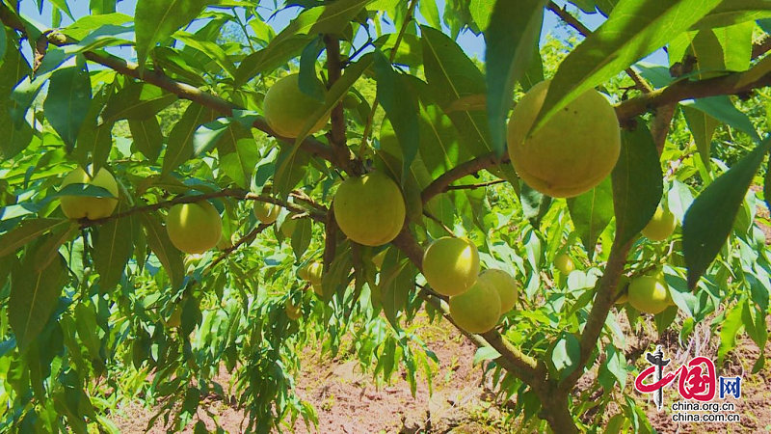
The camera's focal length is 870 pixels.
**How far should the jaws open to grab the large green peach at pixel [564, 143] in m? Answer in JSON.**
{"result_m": 0.078}

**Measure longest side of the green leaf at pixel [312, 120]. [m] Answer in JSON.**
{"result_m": 0.130}

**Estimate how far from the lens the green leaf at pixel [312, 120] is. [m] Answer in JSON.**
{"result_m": 0.687}

